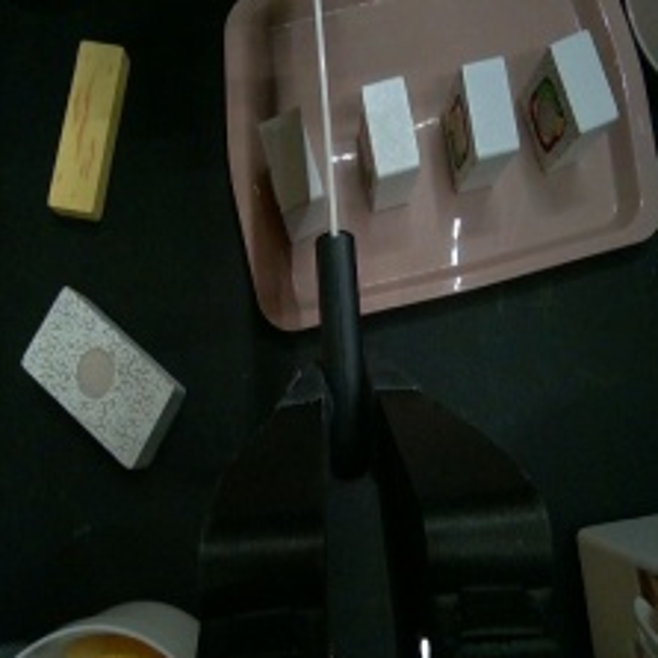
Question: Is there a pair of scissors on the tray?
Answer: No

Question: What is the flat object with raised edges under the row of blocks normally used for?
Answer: Holding or carrying items

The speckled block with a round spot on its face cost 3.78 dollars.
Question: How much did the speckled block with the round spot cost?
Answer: The speckled block cost 3.78 dollars.

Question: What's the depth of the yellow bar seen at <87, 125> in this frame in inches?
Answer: About 10.0 inches.

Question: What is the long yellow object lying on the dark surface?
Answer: A rectangular yellow block

